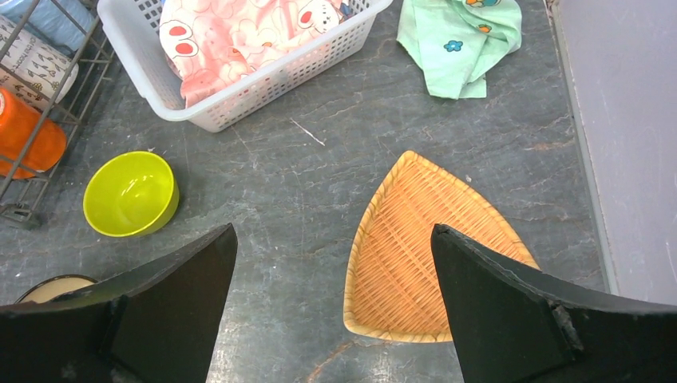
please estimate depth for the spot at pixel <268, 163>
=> 483 mm
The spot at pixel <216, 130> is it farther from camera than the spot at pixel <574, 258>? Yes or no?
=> yes
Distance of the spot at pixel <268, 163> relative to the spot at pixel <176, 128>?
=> 159 mm
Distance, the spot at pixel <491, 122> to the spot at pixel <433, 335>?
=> 306 mm
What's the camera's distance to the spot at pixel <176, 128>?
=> 514 mm
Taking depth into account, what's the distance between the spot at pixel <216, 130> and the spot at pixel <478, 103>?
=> 380 mm
